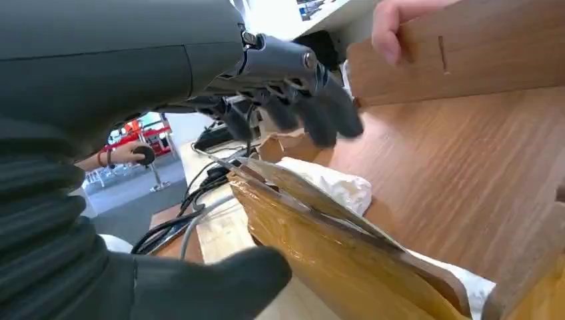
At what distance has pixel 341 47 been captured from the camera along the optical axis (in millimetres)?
891

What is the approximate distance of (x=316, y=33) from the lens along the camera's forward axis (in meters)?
0.827
